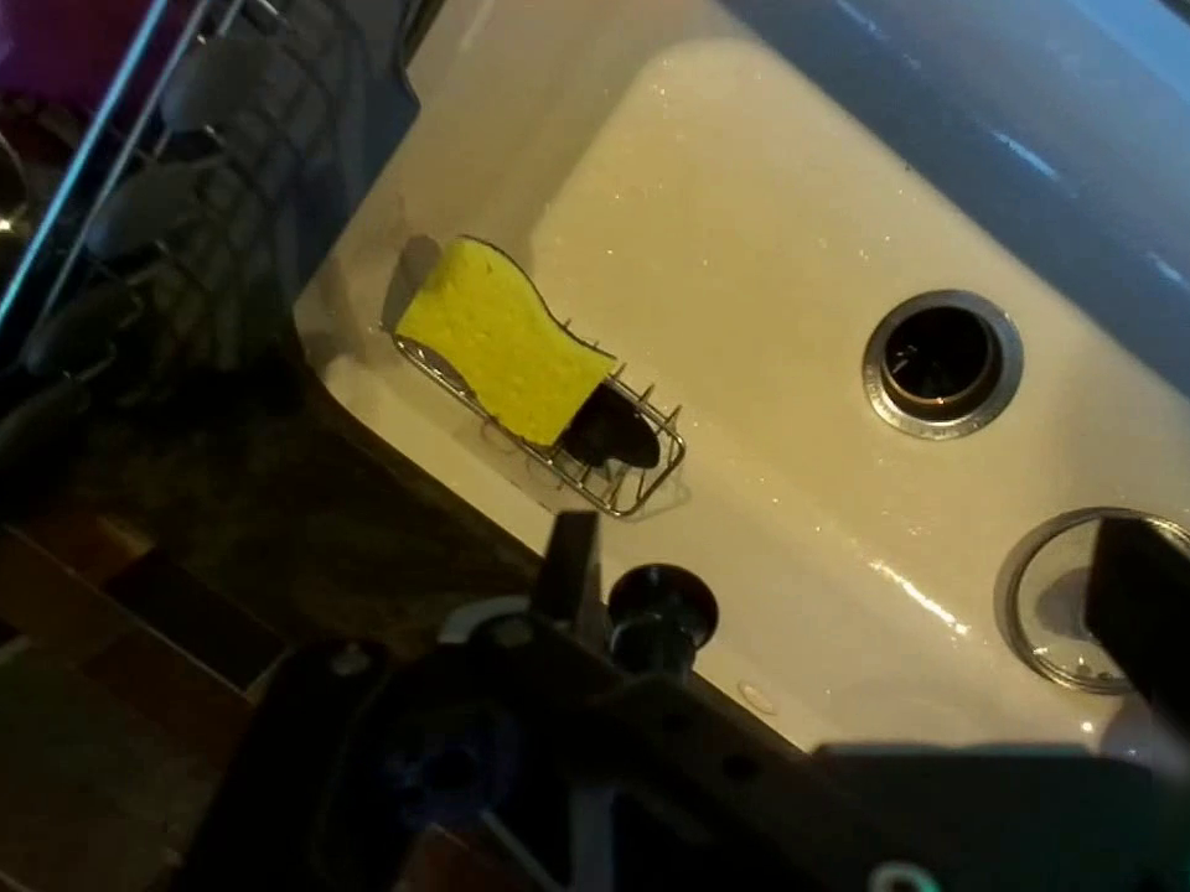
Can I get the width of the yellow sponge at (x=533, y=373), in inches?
2.7 in
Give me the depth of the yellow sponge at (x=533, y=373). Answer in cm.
53.4 cm
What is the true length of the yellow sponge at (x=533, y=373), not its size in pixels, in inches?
4.5 in
